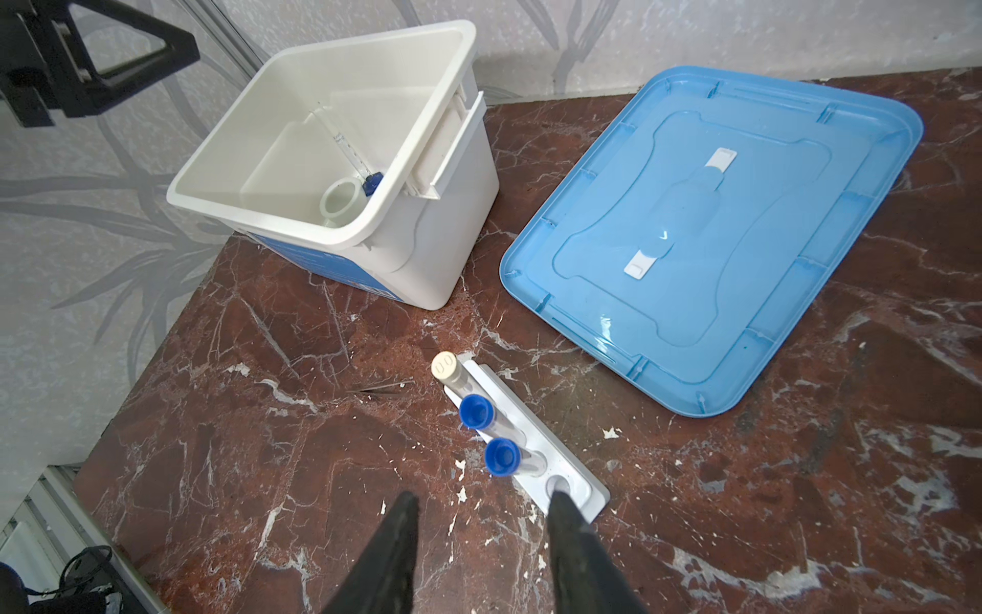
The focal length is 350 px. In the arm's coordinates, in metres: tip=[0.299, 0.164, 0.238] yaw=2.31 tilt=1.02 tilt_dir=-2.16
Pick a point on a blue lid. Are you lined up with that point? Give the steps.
Blue lid: pixel (680, 250)
Going straight down, the gripper lands at: (575, 512)
Gap right in the picture ≈ 0.128 m
Gap up in the picture ≈ 0.206 m
Picture right, in the arm's axes = (cos(yaw), sin(yaw)) = (cos(2.31), sin(2.31)) = (-0.674, 0.739)
Picture up, in the arm's axes = (-sin(yaw), cos(yaw)) = (-0.739, -0.674)
Move = gap right · picture right + gap up · picture up = 0.128 · (-0.674, 0.739) + 0.206 · (-0.739, -0.674) = (-0.239, -0.044) m
New position = tip + move = (0.299, 0.164) + (-0.239, -0.044) = (0.060, 0.120) m
Distance to move = √((-0.239)² + (-0.044)²) = 0.243 m
Lined up (within 0.02 m)? 0.243 ≥ 0.02, so no
